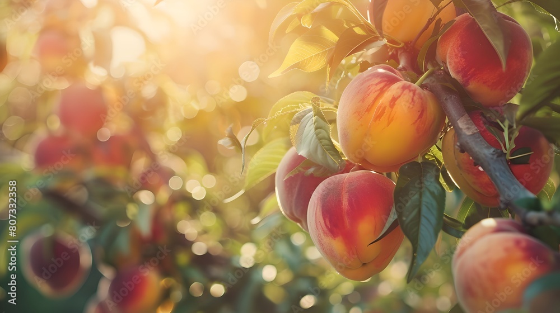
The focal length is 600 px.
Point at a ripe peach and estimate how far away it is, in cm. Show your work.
Position in the image: (481, 179)
Edges: (445, 165), (553, 161)
Size in pixels = √((553 − 445)² + (165 − 161)²) = 108 px
Physical size ≈ 7.0 cm
Depth = focal length × physical size ÷ size in pixels = 600 × 7.0 ÷ 108 = 38.9 cm
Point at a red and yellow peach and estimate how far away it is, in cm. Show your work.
Position in the image: (354, 223)
Edges: (348, 174), (362, 280)
Size in pixels = √((362 − 348)² + (280 − 174)²) = 107 px
Physical size ≈ 7.8 cm
Depth = focal length × physical size ÷ size in pixels = 600 × 7.8 ÷ 107 = 43.7 cm
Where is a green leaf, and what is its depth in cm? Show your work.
Position in the image: (419, 209)
Edges: (411, 279), (419, 163)
Size in pixels = √((419 − 411)² + (279 − 163)²) = 116 px
Physical size ≈ 7.1 cm
Depth = focal length × physical size ÷ size in pixels = 600 × 7.1 ÷ 116 = 36.7 cm
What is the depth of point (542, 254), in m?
0.297
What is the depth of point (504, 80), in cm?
38.8
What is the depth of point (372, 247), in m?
0.428
